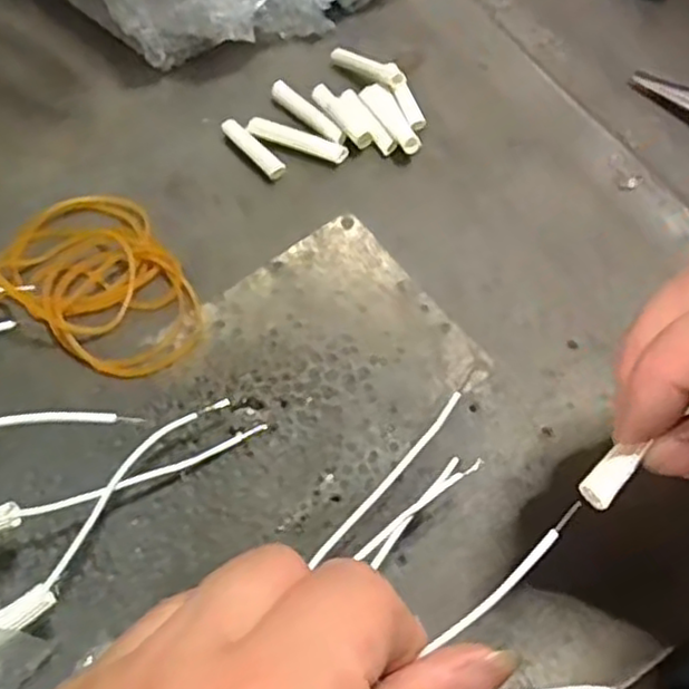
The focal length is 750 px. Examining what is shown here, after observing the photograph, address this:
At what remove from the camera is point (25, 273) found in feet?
0.943

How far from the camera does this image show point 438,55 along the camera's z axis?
1.173ft

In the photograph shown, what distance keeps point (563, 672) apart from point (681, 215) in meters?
0.191

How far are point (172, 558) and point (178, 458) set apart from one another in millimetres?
32

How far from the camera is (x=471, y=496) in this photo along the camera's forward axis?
0.837 ft

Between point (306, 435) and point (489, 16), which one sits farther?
point (489, 16)

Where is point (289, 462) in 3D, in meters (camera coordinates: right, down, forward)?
(-0.019, 0.040, 0.251)

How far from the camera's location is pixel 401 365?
0.273 metres

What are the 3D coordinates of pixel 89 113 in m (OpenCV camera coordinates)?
(-0.110, -0.099, 0.327)

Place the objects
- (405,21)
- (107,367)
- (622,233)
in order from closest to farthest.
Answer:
(107,367) → (622,233) → (405,21)

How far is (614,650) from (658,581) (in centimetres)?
2.8

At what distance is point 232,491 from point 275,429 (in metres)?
0.025

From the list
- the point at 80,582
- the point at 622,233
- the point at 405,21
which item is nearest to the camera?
the point at 80,582

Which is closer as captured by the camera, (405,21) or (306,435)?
(306,435)

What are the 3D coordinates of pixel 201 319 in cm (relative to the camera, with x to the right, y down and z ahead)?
(-5.3, -0.9, 27.9)

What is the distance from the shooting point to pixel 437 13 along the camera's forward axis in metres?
0.369

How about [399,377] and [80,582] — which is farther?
[399,377]

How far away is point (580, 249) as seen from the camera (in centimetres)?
30.7

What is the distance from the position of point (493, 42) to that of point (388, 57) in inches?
2.10

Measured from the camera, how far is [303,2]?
0.344 m

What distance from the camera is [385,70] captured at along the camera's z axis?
1.099 feet

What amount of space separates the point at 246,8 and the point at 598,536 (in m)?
0.256

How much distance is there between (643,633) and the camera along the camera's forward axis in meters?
0.234
